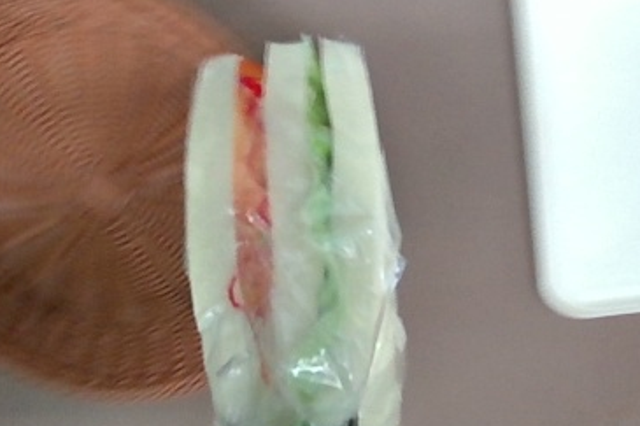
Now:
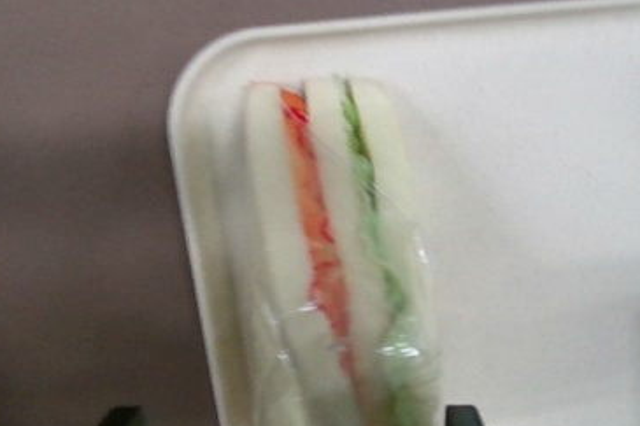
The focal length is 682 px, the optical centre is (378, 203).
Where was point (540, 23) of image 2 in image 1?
out of view
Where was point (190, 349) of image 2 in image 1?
[509, 122]
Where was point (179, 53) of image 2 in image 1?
out of view
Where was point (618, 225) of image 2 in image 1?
out of view
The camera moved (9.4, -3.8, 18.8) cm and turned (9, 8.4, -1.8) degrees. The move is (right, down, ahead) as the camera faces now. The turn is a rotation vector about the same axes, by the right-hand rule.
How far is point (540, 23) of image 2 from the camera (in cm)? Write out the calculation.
Same point in image 1: out of view, so can't triangulate
Depth ≈ 24.2 cm
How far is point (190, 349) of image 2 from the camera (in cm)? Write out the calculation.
Same point in image 1: (509, 122)
Lens distortion: small
Corrected for the turn = (509, 122) rotated by (-9, -8.4, 1.8) degrees = (408, 233)
Shift in x = 408 - 190 = 218 px
Pixels from centre = 408 - 378 = 30 px
Depth = (focal length * move right - pixels from centre * move ahead) / shift = (682 * 9.4 - 30 * 18.8) / 218 = (6410.8 - 564) / 218 = 5846.8 / 218 = 26.8 cm
